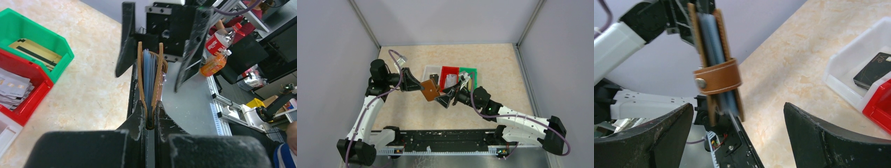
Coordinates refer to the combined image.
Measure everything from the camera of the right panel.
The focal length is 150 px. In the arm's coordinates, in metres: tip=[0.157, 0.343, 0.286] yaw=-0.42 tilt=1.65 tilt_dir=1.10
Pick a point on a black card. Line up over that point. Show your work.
Black card: pixel (874, 71)
Where the gripper would land: (738, 105)
Gap right in the image ~ 0.191 m
Gap up in the image ~ 0.159 m
Image right, in the arm's axes = (cos(yaw), sin(yaw)) = (cos(-0.42), sin(-0.42)) = (0.913, -0.408)
Image up, in the arm's axes = (-sin(yaw), cos(yaw)) = (0.408, 0.913)
Move = gap right * image right + gap up * image up = 0.191 * (0.913, -0.408) + 0.159 * (0.408, 0.913) = (0.239, 0.067) m
Target = tip + move = (0.157, 0.343) + (0.239, 0.067) = (0.396, 0.410) m
Length of the move = sqrt(0.239**2 + 0.067**2) = 0.248 m
Lined up to begin with (within 0.02 m)? 0.248 >= 0.02, so no
